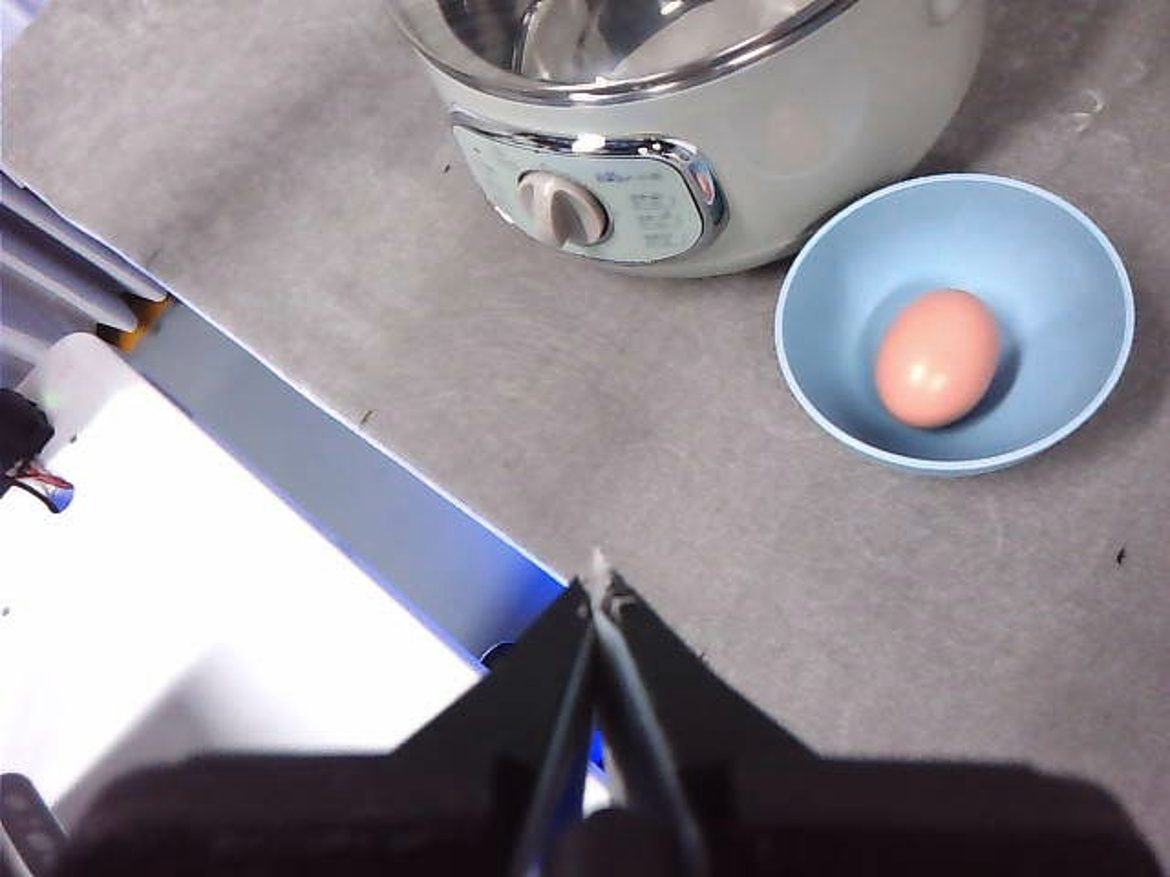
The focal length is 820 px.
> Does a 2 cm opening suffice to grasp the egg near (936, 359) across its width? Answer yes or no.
no
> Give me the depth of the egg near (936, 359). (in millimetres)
That's 315 mm.
